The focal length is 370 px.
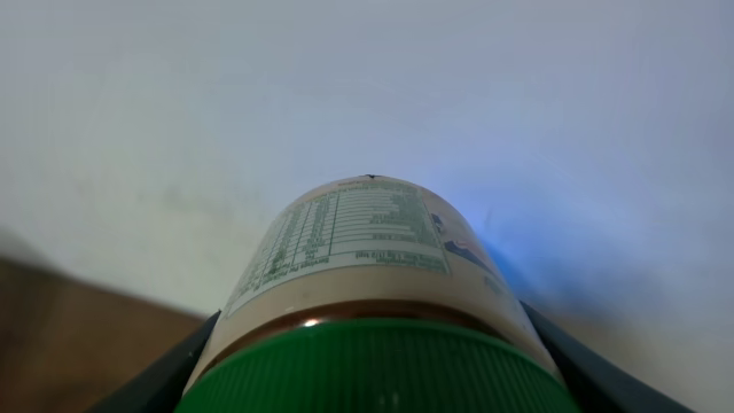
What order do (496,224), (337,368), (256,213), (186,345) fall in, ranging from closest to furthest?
(337,368)
(186,345)
(496,224)
(256,213)

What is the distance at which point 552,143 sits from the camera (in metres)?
0.155

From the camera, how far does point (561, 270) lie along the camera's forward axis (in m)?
0.187

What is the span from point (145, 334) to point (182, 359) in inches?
13.59

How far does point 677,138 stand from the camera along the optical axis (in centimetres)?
13.6

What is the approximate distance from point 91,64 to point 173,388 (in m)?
0.230

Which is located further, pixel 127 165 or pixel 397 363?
pixel 127 165

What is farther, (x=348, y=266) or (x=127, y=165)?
(x=127, y=165)

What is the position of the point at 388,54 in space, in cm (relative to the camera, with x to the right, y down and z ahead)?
(1.1, -6.5, 15.9)

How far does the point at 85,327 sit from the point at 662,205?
0.470 m

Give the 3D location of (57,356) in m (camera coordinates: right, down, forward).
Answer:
(-0.285, 0.141, 0.343)

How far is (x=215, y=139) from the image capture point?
0.217 metres

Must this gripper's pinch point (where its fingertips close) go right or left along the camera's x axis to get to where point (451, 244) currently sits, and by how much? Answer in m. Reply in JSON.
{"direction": "right", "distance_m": 0.019}

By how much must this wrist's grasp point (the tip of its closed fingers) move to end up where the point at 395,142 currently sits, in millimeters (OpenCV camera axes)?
(15, -65, 85)

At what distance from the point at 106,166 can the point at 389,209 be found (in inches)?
10.43

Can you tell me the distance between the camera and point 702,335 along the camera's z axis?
17.8 cm

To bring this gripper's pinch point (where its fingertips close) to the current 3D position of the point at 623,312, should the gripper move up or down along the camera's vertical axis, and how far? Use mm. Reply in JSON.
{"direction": "down", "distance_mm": 20}

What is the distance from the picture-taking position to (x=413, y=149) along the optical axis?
7.04 inches

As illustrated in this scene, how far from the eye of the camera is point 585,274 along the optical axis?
183 millimetres

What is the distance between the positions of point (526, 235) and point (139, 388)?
17.1 centimetres

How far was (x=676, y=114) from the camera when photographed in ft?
0.435

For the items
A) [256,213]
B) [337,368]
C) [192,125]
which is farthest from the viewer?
[256,213]

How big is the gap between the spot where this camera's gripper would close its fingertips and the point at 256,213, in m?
0.164

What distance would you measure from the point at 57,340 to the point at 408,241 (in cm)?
43.3

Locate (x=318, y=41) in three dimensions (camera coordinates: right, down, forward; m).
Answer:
(-0.020, -0.073, 0.167)

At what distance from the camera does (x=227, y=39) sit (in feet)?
0.591

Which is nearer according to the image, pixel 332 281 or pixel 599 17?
pixel 332 281
